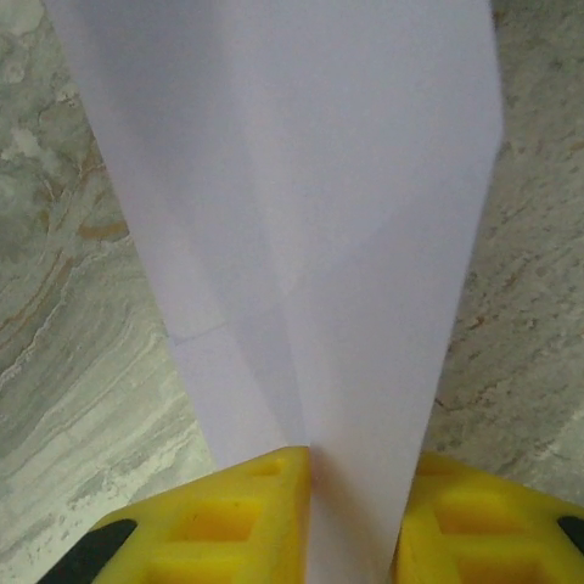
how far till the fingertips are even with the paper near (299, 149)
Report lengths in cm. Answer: 3.9
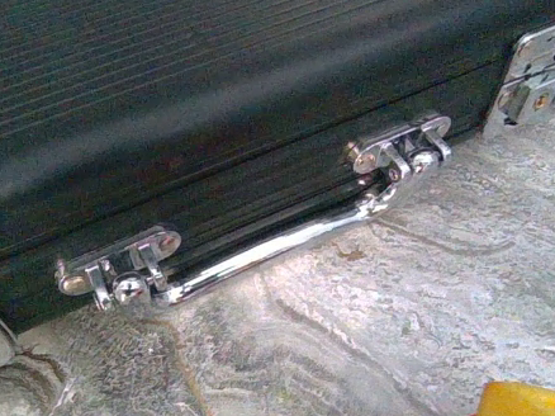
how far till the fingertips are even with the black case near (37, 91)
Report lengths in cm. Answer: 6.1
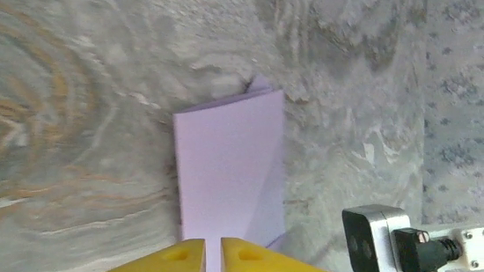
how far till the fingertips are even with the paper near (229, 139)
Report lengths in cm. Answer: 10.3
